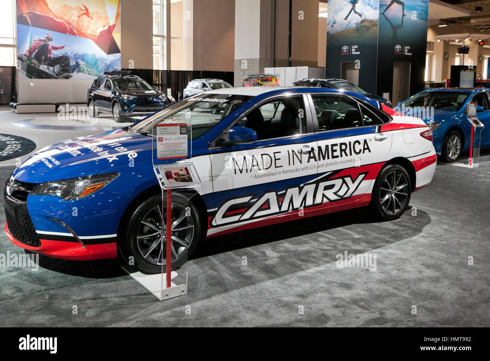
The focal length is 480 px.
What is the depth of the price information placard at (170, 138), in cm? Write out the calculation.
Endpoints: (172, 122), (172, 158)
Real size ≈ 27.1 cm
Size in pixels = 158 - 122 = 36 px
Depth = focal length · real size / size in pixels = 480 · 27.1 / 36 = 361.3 cm
